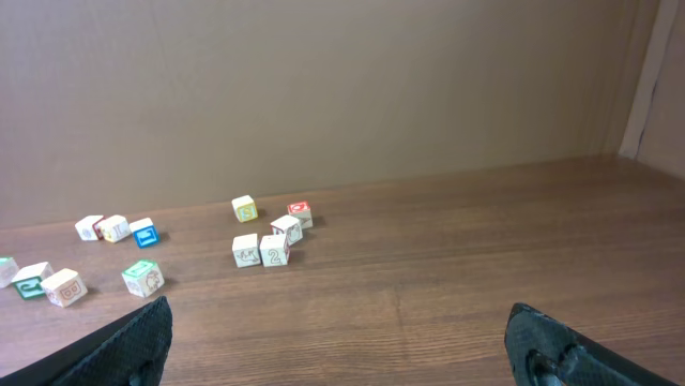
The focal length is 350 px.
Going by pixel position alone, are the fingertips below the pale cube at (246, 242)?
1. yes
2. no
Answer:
1.
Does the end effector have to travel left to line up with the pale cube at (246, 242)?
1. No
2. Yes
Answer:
2.
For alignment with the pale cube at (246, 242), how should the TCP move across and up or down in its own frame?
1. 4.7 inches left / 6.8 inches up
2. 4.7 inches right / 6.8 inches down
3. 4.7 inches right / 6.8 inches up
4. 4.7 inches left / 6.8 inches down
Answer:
4.
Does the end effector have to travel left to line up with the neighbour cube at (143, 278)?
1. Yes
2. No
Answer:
1.
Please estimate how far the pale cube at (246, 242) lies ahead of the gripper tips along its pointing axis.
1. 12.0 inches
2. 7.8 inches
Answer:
1.
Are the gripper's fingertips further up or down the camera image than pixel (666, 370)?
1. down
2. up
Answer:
2.
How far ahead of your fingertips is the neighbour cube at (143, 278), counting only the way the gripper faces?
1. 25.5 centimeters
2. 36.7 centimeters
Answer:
1.
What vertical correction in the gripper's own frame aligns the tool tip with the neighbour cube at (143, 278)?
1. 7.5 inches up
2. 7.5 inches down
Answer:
2.
